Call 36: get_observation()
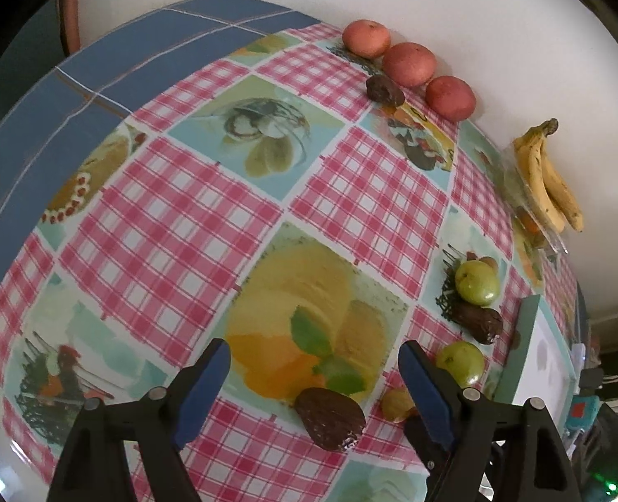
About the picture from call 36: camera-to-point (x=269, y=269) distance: 0.16 m
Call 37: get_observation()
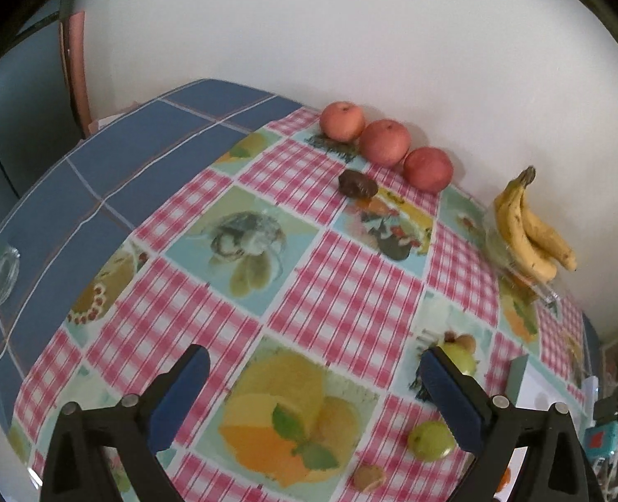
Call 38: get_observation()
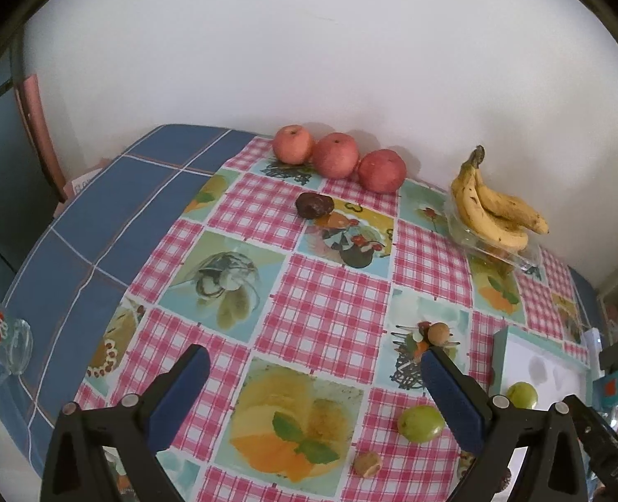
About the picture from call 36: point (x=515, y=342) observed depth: 0.20 m
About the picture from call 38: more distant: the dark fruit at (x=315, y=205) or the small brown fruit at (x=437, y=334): the dark fruit
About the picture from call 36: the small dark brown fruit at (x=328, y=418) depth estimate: 0.12 m
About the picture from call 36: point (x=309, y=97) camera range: 0.22 m
